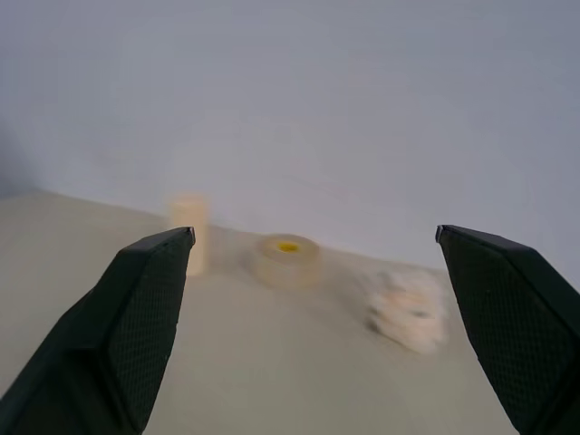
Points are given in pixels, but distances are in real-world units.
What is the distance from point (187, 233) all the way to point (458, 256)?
7.3cm

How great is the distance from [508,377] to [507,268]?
0.86 inches

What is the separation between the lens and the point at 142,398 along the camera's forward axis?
68 mm

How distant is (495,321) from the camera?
0.246 ft

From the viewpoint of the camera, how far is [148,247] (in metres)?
0.078

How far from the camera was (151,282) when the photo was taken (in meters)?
0.072

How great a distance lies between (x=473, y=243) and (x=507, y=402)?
0.112 feet

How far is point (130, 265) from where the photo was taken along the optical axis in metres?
0.071

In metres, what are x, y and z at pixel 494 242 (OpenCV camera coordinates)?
(0.047, 0.006, 0.081)

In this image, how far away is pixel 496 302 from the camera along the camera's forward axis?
7.5 centimetres

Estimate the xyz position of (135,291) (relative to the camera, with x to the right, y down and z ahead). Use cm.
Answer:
(-2.7, 1.3, 6.5)

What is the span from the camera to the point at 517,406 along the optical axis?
69 mm

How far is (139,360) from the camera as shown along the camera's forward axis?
66mm

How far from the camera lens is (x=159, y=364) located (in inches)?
2.97

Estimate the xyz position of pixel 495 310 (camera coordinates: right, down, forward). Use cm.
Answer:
(4.4, 2.0, 7.5)

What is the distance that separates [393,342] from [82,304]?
0.394 meters
